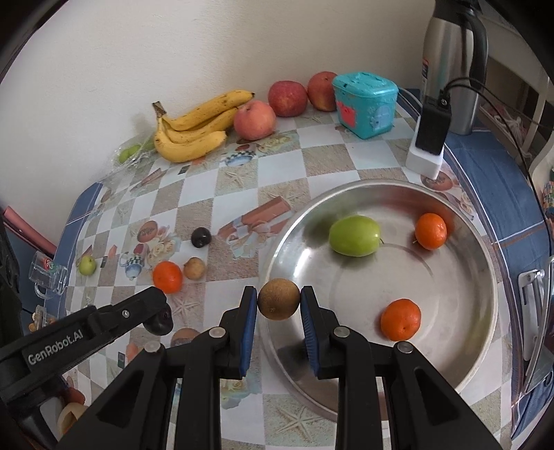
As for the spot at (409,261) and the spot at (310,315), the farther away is the spot at (409,261).
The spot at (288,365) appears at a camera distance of 15.0 cm.
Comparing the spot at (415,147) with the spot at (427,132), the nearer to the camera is the spot at (427,132).
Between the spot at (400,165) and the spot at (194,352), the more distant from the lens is the spot at (400,165).
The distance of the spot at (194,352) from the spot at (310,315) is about 5.5 cm.
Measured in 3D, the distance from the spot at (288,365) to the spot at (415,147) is 28.7 cm.
